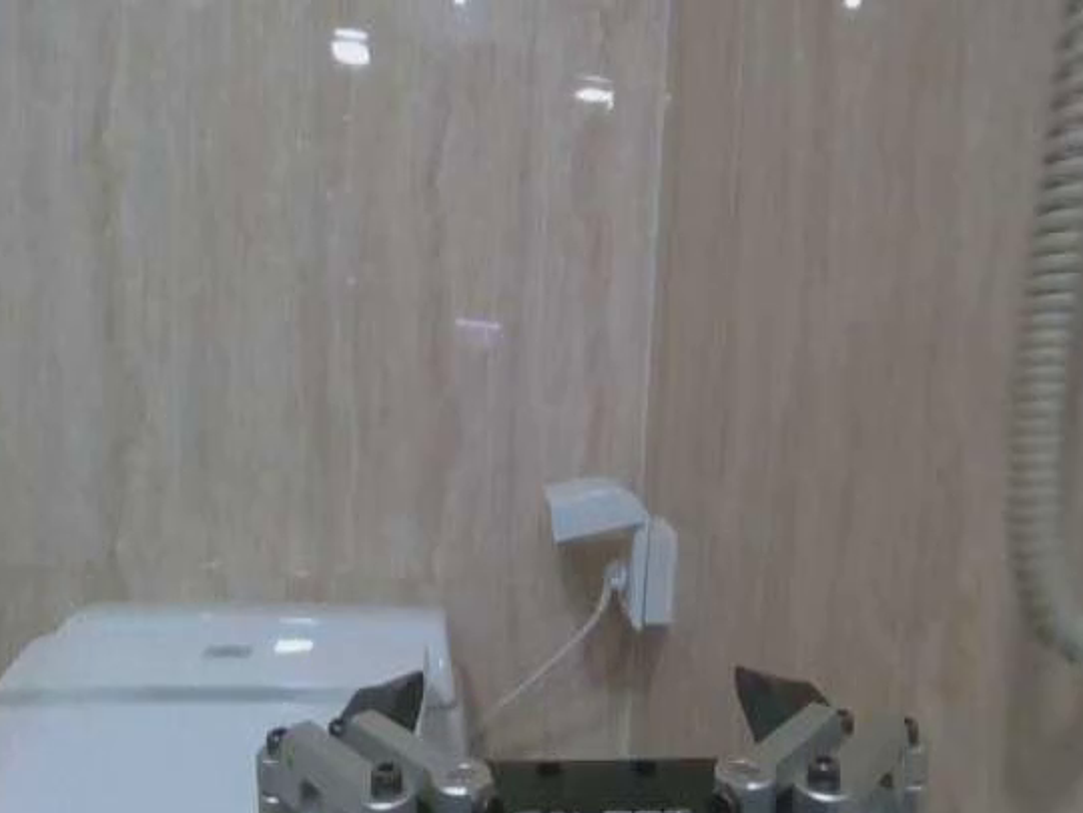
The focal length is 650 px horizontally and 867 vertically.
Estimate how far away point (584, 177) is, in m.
0.857
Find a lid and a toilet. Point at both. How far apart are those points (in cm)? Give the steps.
Lid: at (125, 651), depth: about 60.5 cm
Toilet: at (85, 801), depth: about 47.3 cm
Offset across the image: about 8.2 cm
Depth offset = 60.5 - 47.3 = 13.2 cm
Straight-line distance = sqrt(offset across the image^2 + depth offset^2) = sqrt(8.2^2 + 13.2^2) = 15.5 cm
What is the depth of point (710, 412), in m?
0.694
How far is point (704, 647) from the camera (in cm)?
69.1
